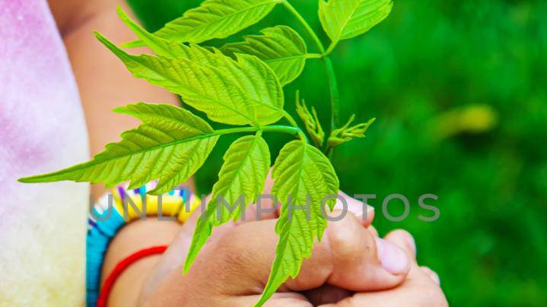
more distant: the green leaf at pixel x=147, y=152 or the spot at pixel x=21, y=61 = the spot at pixel x=21, y=61
the red string bracelet at pixel x=115, y=278 depth (from camera) = 0.563 m
distance camera to the spot at pixel x=252, y=113 = 0.415 m
the spot at pixel x=359, y=295 distance from lens = 0.501 m
the spot at pixel x=181, y=140 depth value = 0.411 m
